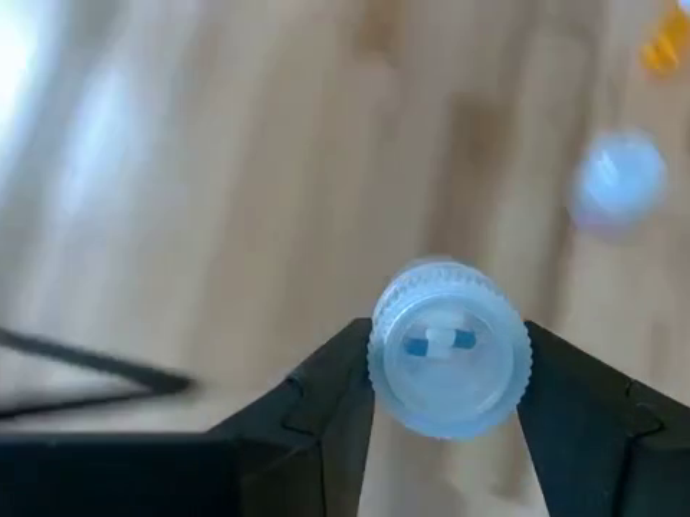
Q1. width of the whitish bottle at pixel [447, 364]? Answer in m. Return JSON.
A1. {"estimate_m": 0.031}

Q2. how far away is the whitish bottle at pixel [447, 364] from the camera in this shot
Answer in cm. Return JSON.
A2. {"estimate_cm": 8.8}

